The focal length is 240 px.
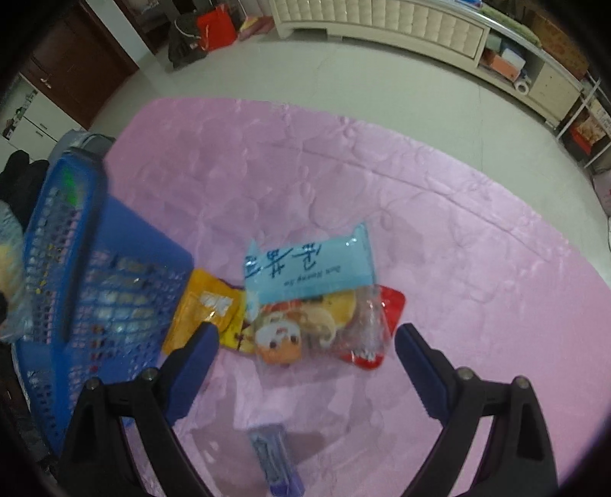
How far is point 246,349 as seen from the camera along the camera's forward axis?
0.17 meters

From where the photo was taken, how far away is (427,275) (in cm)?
16.7

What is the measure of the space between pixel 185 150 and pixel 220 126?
5.2cm

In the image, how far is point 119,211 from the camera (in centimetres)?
10.5

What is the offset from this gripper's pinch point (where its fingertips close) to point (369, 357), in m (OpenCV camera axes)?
(0.045, 0.034, 0.025)

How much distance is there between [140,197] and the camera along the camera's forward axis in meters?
0.23

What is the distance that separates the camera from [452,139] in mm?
603

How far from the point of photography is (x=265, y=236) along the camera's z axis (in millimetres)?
194

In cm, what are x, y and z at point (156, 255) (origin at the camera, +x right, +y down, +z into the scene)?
(-10.7, -0.4, 14.2)

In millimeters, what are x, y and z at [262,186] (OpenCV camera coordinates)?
(-40, -68, 205)

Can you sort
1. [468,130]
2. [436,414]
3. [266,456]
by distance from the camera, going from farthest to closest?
1. [468,130]
2. [266,456]
3. [436,414]

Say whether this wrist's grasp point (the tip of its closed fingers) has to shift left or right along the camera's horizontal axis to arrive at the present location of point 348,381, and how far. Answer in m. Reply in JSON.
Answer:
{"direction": "right", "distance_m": 0.031}

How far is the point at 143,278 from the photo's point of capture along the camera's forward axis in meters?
0.14

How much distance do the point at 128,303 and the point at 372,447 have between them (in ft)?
0.71

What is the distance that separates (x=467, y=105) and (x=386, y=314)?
1.03m

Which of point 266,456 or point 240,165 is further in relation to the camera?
point 240,165

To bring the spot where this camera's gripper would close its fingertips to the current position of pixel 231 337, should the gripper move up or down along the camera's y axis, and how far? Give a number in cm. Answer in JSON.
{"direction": "down", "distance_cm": 2.4}

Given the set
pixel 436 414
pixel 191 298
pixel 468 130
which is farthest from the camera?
pixel 468 130

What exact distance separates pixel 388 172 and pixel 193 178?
199 mm

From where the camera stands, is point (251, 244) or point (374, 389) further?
point (251, 244)

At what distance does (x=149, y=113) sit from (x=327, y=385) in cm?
48.0

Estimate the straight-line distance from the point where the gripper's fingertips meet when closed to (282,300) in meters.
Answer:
0.02

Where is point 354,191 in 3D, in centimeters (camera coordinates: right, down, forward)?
(4.2, -5.9, 19.1)

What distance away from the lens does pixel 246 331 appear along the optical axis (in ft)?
0.55

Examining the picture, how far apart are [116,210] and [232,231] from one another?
109 millimetres

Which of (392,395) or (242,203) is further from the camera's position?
(242,203)

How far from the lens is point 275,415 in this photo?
0.526 ft
